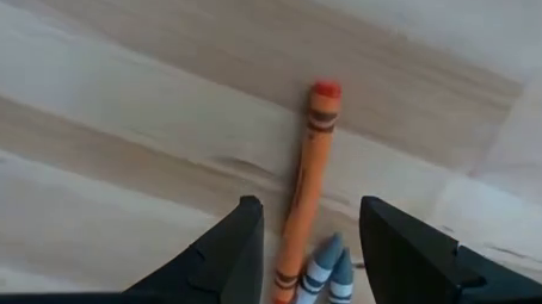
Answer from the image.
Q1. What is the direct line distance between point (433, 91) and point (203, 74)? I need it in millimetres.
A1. 73

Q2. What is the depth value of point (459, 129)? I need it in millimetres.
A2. 129

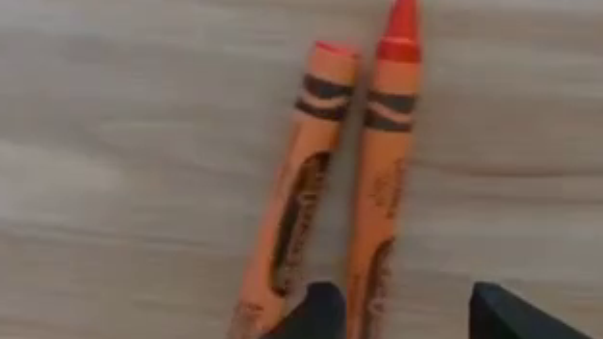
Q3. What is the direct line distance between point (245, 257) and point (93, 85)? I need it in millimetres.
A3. 43

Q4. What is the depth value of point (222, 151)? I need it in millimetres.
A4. 119

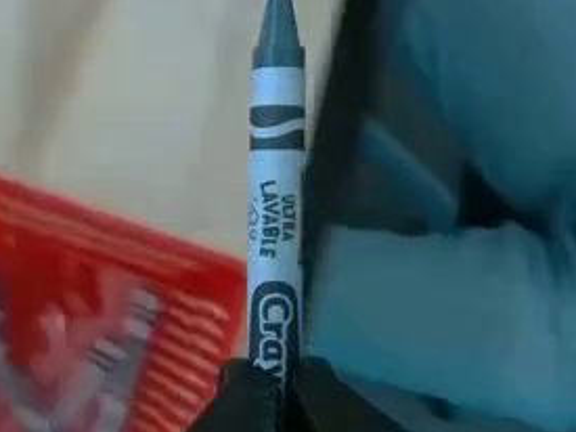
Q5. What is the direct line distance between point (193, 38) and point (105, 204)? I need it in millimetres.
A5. 82

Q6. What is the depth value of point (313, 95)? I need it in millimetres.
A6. 326

